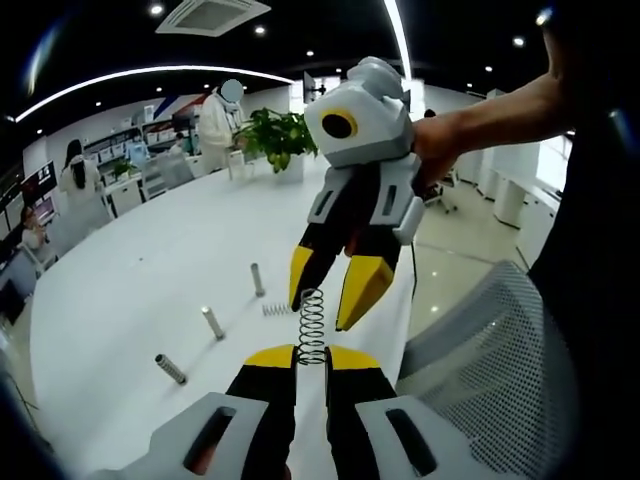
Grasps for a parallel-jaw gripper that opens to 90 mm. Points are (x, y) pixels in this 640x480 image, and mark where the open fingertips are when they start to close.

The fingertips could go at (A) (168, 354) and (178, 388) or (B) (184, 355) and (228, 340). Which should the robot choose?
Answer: A

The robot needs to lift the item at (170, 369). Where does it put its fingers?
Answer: [[153, 377], [193, 363]]

